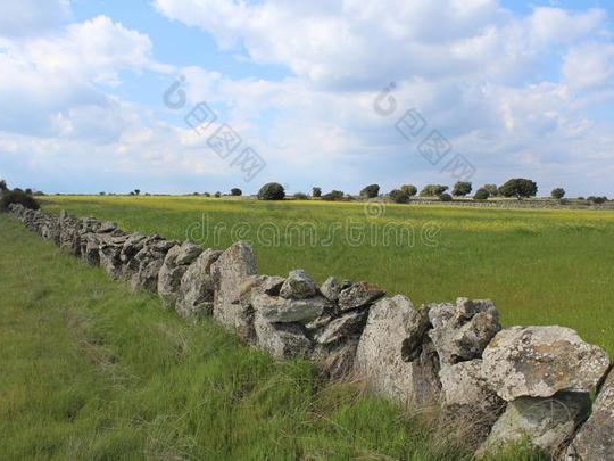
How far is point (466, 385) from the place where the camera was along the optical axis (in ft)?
15.0

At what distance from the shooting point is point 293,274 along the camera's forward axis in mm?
6531

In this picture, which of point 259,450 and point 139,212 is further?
point 139,212

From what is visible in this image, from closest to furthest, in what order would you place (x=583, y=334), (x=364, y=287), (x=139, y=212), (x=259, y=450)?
(x=259, y=450), (x=364, y=287), (x=583, y=334), (x=139, y=212)

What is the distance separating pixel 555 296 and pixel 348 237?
43.9ft

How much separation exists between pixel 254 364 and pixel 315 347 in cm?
80

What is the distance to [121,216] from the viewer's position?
3705 centimetres

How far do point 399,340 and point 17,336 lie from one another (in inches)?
267

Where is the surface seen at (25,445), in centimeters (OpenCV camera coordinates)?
(-278, 213, 490)

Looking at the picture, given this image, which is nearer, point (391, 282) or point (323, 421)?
point (323, 421)

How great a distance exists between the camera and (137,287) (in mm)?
11598

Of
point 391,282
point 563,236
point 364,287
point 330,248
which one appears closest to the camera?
point 364,287

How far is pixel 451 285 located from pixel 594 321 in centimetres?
448

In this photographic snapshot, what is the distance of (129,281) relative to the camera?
12851 millimetres

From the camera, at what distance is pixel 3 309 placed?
34.7 feet

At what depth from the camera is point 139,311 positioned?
32.1ft

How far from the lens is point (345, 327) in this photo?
19.9ft

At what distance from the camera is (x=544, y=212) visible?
55.0 metres

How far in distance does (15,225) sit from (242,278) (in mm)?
35060

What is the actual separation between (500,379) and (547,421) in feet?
1.58

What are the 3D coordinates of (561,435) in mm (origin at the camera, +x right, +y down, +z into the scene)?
(2089, 1683, 3997)

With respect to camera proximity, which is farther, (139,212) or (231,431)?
(139,212)

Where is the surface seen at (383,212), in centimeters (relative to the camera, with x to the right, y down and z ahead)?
(735, -173, 4682)
